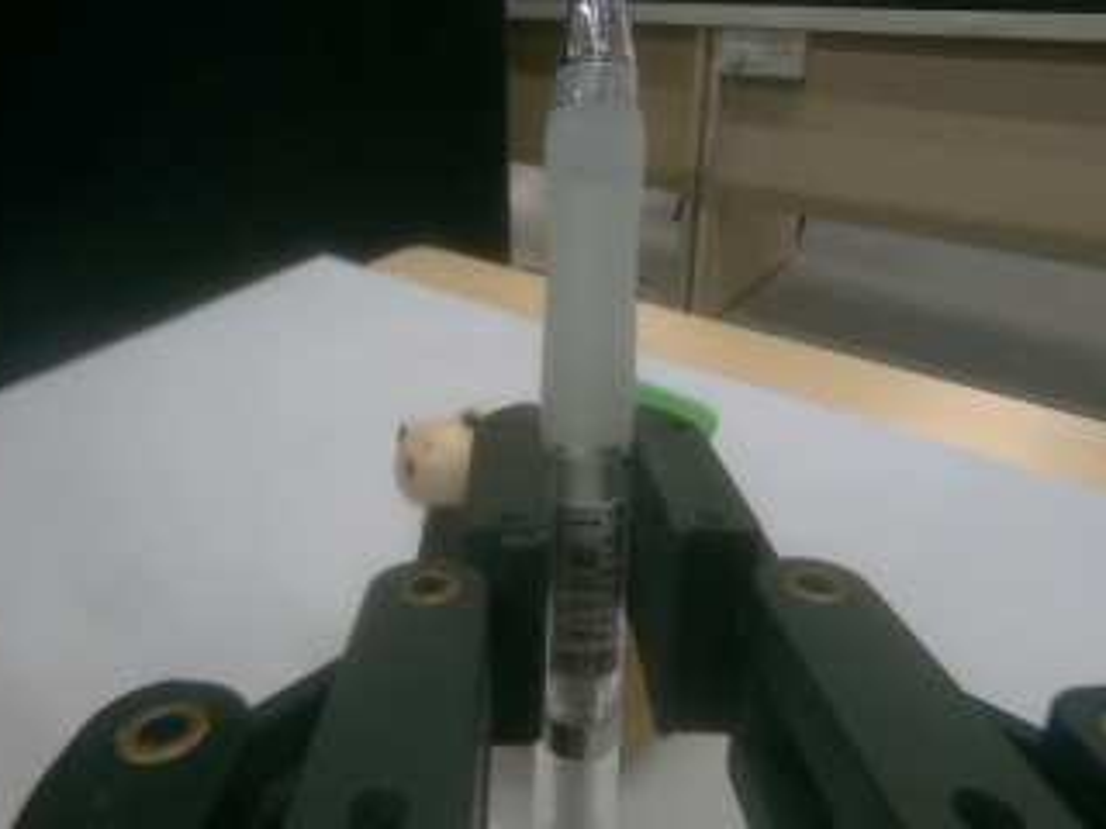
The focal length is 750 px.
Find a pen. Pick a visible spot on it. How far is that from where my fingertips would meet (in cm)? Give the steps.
Where the fingertips would meet: pixel (572, 458), depth ≈ 11.2 cm
Pen: pixel (592, 129), depth ≈ 8.3 cm
Forward = object depth - fingertip depth = 8.3 - 11.2 = -2.9 cm
Right of the fingertips ≈ 0.0 cm
Down from the fingertips ≈ -3.8 cm
Straight-line distance = √(forward² + right² + down²) = √((-2.9)² + 0.0² + (-3.8)²) = 4.8 cm
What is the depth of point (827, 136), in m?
1.46
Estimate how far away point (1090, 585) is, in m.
0.28
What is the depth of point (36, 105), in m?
0.72
